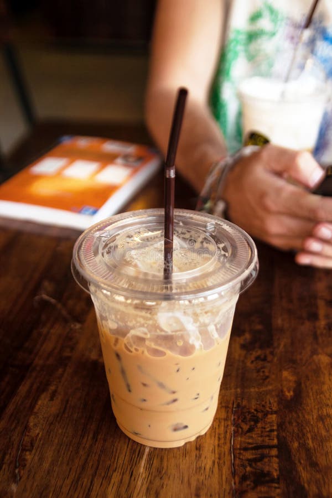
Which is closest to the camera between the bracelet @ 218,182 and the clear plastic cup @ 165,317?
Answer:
The clear plastic cup.
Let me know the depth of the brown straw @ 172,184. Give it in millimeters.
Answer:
322 millimeters.
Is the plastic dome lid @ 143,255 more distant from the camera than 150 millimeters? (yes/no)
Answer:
Yes.
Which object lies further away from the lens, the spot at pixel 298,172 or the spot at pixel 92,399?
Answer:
The spot at pixel 298,172.
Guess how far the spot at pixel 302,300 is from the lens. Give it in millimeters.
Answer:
447 millimeters.
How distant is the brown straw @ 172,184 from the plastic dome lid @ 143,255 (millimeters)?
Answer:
44 millimeters.
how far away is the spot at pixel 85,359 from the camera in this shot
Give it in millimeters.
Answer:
399 millimeters.
